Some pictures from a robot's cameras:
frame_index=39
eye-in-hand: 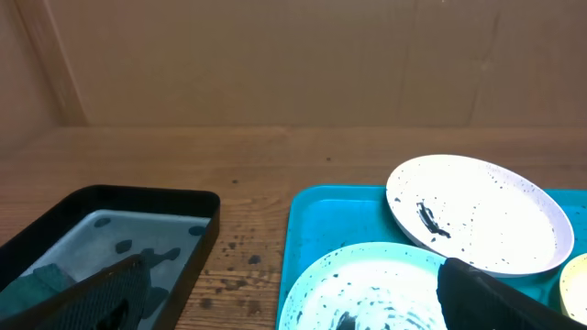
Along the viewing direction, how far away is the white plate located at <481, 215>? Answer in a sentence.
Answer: Looking through the camera, the white plate located at <481, 215> is about 0.341 m away.
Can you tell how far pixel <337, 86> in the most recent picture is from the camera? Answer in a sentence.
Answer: Relative to the camera, pixel <337, 86> in the most recent picture sits at a depth of 0.577 m.
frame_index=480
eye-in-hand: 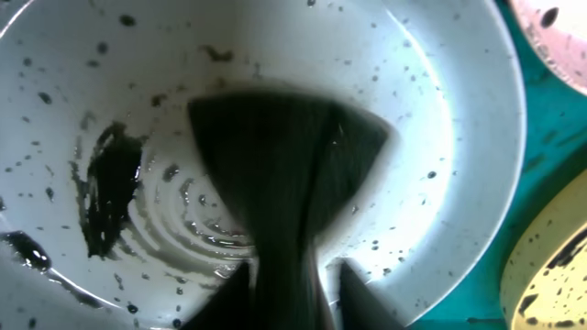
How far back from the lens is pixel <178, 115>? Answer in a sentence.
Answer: Relative to the camera, pixel <178, 115> sits at a depth of 0.092 m.
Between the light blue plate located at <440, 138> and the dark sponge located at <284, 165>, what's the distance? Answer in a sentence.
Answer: Measured point to point, the light blue plate located at <440, 138> and the dark sponge located at <284, 165> are 0.059 m apart.
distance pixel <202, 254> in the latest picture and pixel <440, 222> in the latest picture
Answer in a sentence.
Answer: From pixel <202, 254> in the latest picture to pixel <440, 222> in the latest picture it is 0.099 m.
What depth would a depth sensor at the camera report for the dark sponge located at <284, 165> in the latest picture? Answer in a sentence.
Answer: From the lens, the dark sponge located at <284, 165> in the latest picture is about 0.089 m away.
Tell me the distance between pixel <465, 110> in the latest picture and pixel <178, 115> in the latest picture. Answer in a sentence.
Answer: A string stretched from pixel <465, 110> in the latest picture to pixel <178, 115> in the latest picture would measure 0.092 m.
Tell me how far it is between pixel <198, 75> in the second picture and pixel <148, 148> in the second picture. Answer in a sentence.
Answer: From pixel <198, 75> in the second picture to pixel <148, 148> in the second picture it is 0.030 m.
